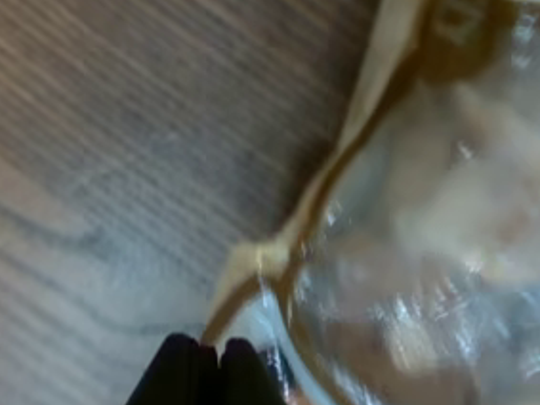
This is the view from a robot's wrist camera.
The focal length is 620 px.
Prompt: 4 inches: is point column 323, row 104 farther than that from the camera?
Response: yep

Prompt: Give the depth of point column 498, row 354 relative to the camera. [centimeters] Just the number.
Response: 15.2

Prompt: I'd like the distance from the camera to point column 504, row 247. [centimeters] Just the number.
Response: 14.4

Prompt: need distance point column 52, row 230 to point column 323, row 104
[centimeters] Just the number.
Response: 8.0

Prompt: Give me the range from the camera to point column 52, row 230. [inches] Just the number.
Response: 6.4

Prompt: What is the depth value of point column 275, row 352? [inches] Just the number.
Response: 6.1

